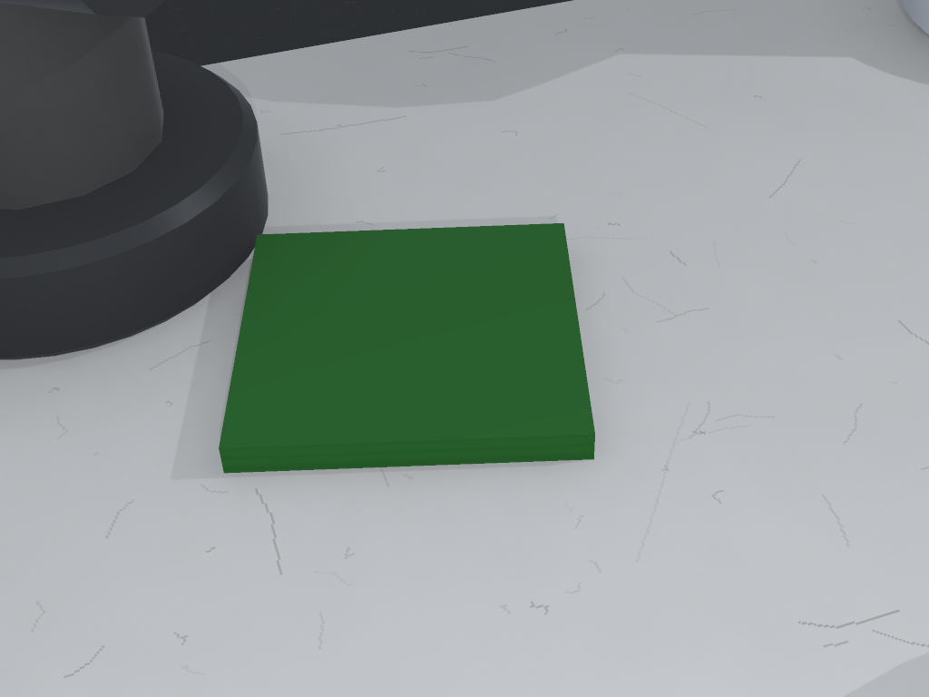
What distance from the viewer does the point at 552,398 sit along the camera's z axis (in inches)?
13.04

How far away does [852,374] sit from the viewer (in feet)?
1.144

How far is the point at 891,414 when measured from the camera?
33.6cm

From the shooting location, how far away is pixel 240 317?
37.6cm

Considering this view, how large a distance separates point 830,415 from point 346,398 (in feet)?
0.418

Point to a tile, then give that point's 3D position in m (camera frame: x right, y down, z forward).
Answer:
[408, 351], at (-0.015, 0.001, 0.348)

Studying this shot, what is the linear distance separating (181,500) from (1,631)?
0.172 ft

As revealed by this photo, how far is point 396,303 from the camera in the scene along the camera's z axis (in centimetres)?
36.4

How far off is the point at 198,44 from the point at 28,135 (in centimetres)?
172.8

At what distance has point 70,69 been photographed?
13.55 inches

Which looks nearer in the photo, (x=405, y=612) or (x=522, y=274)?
(x=405, y=612)

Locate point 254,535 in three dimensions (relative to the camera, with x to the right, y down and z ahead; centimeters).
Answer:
(-5.1, 4.5, 31.0)

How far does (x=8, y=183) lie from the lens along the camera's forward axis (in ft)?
1.164

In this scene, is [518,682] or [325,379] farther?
[325,379]

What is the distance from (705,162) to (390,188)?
10.7 centimetres

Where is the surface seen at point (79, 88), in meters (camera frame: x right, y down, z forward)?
(-0.105, -0.071, 0.349)

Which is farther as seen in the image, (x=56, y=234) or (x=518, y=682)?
(x=56, y=234)

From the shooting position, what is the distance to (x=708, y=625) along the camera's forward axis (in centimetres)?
28.5
